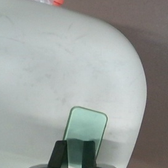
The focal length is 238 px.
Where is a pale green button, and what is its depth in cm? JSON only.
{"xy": [87, 131], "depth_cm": 16.1}
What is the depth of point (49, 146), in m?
0.166
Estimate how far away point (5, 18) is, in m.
0.160
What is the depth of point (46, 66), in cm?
15.7
